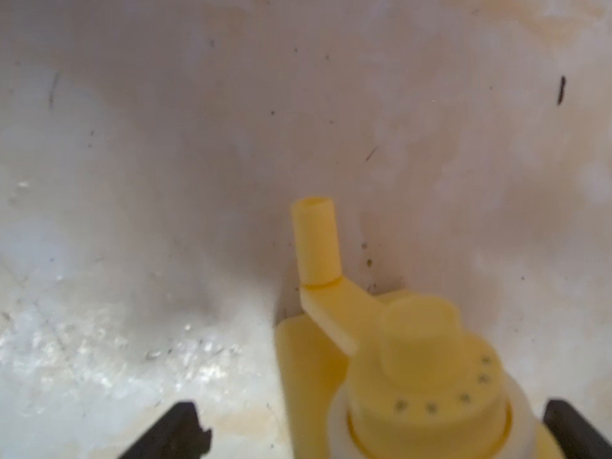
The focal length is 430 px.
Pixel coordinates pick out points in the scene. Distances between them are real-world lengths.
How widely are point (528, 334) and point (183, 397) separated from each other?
0.12m

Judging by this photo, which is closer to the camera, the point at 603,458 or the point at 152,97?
the point at 603,458

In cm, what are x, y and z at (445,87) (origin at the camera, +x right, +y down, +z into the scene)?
(4.5, -4.2, 12.9)

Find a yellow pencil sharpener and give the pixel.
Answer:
(415,438)

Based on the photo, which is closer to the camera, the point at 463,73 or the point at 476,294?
the point at 463,73

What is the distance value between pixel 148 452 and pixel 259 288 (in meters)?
0.05

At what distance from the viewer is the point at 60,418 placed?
0.440 feet

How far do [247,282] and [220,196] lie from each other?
0.084 feet

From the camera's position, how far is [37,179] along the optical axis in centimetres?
11.7

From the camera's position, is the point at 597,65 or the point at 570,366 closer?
the point at 597,65

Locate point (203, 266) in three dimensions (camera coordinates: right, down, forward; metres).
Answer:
(-0.028, 0.009, 0.130)

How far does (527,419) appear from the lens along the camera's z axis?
67mm

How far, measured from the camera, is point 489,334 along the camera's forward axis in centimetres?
15.6

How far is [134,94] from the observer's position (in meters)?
0.12

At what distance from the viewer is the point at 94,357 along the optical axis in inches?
5.18

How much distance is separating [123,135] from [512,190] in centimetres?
12.3

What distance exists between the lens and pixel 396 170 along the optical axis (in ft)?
0.44

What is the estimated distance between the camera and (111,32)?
0.11m
